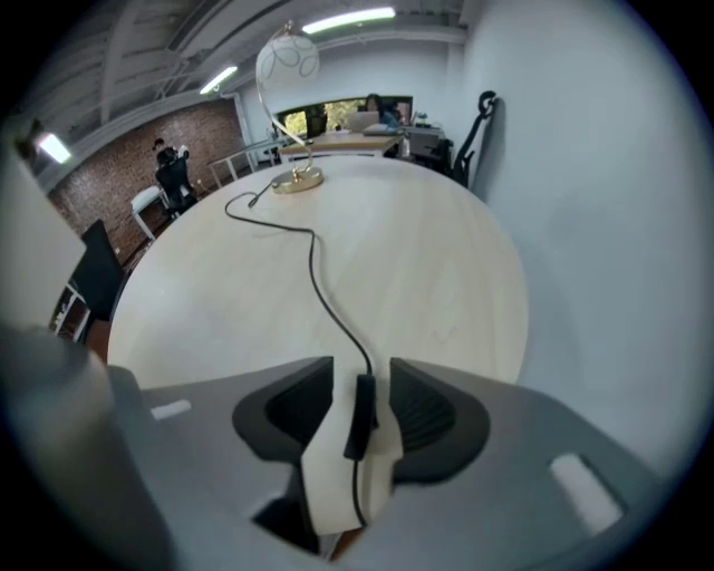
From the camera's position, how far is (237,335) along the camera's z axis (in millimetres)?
160

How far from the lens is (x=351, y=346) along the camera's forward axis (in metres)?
0.15

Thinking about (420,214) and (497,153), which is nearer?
(420,214)

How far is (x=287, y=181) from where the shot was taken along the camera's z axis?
1.291ft

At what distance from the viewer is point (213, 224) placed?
0.34m

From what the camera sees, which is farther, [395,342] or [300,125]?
[300,125]

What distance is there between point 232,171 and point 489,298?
154.51 inches

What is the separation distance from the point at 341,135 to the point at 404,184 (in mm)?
1280

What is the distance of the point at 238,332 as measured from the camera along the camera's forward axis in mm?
162

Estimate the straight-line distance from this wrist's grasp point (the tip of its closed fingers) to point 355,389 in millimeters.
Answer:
42

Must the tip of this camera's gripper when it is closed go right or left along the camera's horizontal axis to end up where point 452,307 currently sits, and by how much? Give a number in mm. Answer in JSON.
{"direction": "right", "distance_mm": 108}

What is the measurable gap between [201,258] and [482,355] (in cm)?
45.8

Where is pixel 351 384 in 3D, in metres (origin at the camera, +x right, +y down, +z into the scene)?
(-0.006, 0.088, 0.128)

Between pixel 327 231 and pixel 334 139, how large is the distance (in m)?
1.18

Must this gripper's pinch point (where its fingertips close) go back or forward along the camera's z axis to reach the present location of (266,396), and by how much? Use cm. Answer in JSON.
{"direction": "back", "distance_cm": 5.1}

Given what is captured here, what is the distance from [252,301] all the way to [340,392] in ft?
0.48

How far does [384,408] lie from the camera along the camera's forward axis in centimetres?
11.4

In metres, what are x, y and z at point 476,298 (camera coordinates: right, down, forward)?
(0.136, 0.022, 0.171)

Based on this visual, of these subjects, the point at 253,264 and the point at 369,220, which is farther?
the point at 369,220

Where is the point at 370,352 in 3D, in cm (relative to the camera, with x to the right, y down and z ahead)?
(1.1, 6.7, 14.4)

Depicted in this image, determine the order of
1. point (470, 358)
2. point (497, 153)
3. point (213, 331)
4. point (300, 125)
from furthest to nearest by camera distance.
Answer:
point (300, 125), point (497, 153), point (213, 331), point (470, 358)

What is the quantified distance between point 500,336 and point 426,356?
0.09 meters

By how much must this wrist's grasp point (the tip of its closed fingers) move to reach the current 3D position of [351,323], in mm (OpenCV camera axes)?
(0, -8, 58)

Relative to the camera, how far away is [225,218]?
357 mm

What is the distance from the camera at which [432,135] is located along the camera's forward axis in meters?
2.19

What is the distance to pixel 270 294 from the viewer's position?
0.19m

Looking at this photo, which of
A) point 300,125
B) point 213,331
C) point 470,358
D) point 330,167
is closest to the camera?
point 470,358
